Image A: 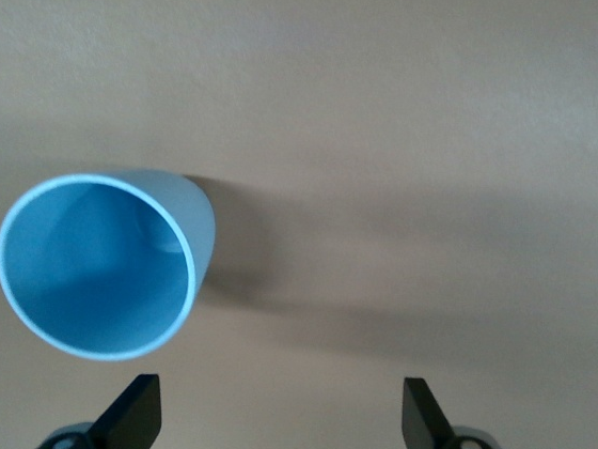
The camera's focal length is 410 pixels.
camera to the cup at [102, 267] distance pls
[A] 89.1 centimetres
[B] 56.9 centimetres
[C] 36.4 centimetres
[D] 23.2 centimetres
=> [D]
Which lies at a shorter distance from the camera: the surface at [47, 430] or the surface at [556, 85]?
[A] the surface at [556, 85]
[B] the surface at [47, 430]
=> [A]
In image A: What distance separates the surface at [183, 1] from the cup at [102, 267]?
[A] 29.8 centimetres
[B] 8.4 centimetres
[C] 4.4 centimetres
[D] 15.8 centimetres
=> [D]
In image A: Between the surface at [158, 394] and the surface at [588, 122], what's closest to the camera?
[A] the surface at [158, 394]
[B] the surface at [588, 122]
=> [A]
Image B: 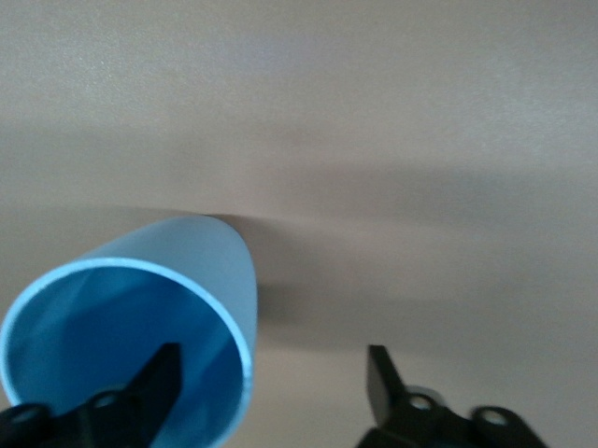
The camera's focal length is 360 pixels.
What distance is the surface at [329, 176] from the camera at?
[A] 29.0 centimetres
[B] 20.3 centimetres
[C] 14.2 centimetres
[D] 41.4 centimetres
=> [B]
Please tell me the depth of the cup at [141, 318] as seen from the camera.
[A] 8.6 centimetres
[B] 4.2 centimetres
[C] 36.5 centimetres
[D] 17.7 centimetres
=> [D]
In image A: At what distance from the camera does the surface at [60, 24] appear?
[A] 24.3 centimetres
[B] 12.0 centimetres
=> [A]
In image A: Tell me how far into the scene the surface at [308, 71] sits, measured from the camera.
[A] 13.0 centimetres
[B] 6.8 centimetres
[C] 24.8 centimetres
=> [C]
